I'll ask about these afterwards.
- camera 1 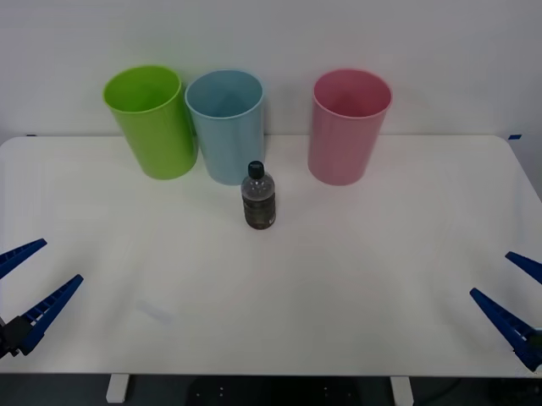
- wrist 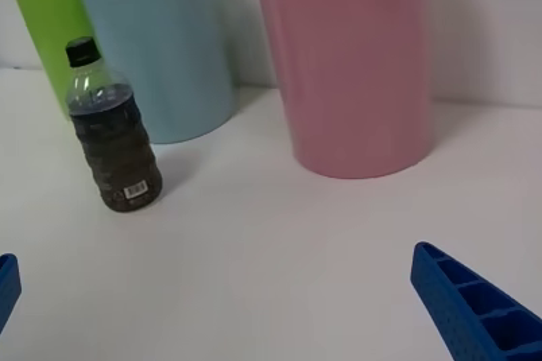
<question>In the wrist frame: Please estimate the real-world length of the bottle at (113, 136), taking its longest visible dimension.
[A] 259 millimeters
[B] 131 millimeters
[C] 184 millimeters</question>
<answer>[C] 184 millimeters</answer>
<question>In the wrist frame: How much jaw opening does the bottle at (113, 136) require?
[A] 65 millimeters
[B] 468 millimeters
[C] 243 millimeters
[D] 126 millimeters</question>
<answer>[A] 65 millimeters</answer>
